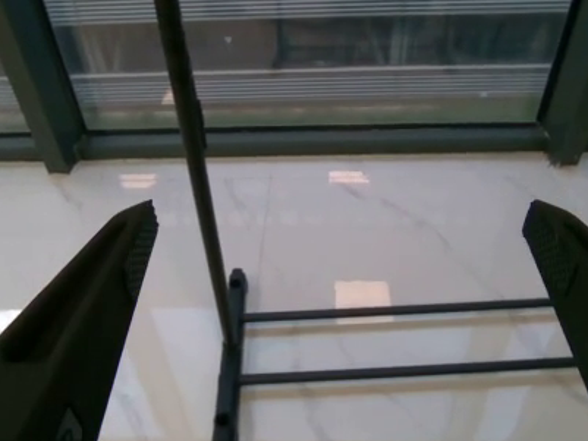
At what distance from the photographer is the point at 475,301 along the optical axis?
995 mm

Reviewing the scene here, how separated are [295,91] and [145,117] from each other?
0.467 meters

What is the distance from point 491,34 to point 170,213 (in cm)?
100.4

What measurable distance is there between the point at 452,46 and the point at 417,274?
69.8 cm

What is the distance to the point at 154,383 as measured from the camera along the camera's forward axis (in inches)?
33.59

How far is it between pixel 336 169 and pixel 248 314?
0.588 m

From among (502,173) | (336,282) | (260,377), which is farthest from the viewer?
(502,173)

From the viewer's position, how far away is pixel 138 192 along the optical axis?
4.276 feet

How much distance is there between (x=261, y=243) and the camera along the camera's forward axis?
114.6cm

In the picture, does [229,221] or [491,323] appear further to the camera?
[229,221]

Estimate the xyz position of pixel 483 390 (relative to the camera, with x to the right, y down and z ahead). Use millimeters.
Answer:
(334, 301, 832)

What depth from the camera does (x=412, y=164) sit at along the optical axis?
139.6 cm

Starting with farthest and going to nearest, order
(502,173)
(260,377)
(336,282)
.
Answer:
(502,173), (336,282), (260,377)

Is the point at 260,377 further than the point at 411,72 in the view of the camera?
No

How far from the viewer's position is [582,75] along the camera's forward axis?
124.5 cm

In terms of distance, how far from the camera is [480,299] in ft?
3.263

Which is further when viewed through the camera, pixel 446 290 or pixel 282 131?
pixel 282 131

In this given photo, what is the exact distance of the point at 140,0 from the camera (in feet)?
4.196

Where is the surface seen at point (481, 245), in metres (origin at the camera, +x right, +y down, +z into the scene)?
(0.443, 0.060, 1.122)

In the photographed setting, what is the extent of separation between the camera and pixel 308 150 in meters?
1.438

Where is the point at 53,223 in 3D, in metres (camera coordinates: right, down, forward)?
(-0.612, 0.009, 1.216)

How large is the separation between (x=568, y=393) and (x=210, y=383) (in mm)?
632

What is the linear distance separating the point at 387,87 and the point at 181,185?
66.6 centimetres
